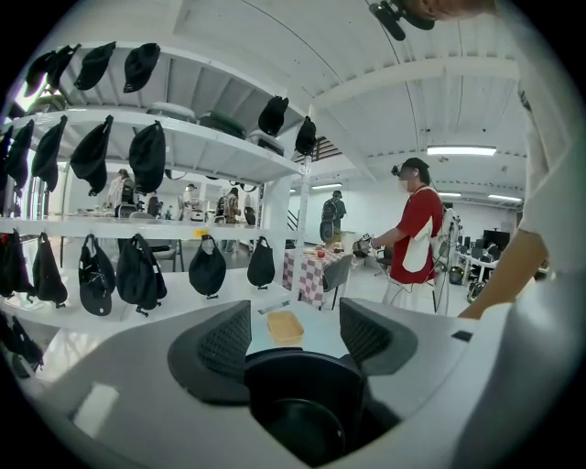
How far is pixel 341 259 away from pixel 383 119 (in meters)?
2.325

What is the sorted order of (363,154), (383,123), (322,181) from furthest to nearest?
1. (322,181)
2. (363,154)
3. (383,123)

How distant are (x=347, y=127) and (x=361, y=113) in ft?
1.451

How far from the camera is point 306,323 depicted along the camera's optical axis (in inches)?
21.19

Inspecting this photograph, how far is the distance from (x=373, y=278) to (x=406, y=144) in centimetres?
301.6

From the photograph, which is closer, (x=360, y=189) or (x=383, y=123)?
(x=383, y=123)

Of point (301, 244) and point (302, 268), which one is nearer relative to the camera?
point (301, 244)

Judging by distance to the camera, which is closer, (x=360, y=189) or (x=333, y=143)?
(x=333, y=143)

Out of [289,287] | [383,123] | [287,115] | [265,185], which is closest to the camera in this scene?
[287,115]

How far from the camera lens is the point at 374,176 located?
3.682m

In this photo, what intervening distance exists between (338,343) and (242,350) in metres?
0.527

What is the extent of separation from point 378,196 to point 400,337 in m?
4.627

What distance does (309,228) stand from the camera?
519.0cm

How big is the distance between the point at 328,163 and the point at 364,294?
3678 mm

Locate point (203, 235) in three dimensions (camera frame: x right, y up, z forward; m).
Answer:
(-0.372, -0.011, 0.499)

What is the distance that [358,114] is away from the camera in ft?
5.512

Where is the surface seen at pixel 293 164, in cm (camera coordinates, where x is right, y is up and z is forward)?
(-1.5, 42.1, 79.4)

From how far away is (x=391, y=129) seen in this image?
180.2 cm

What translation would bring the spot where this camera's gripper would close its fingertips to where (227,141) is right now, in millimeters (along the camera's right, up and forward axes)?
(-311, 461, 403)

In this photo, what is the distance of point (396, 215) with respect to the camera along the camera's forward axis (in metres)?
3.424

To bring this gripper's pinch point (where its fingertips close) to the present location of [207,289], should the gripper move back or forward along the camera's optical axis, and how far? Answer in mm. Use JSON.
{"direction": "forward", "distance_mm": 383}

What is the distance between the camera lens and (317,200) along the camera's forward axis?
16.601 feet

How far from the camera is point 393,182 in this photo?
11.410ft

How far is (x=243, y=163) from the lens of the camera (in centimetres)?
77.8

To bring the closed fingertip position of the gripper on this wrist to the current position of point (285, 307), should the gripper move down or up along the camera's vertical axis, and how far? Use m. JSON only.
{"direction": "down", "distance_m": 0.322}

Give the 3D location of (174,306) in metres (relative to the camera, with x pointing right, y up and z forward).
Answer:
(-0.536, -0.324, 0.452)

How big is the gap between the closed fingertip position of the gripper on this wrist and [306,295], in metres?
1.247
